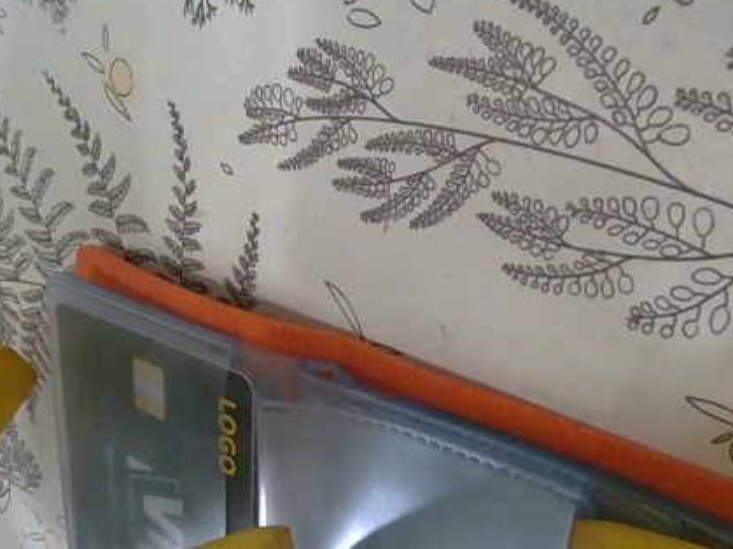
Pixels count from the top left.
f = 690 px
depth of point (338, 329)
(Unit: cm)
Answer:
roughly 11.6 centimeters
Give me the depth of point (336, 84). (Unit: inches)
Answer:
roughly 4.2 inches
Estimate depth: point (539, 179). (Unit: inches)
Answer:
roughly 3.5 inches
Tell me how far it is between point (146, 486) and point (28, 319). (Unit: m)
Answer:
roughly 0.067 meters
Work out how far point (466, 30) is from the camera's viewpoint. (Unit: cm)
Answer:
roughly 9.1 centimeters
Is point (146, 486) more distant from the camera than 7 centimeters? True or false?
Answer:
true
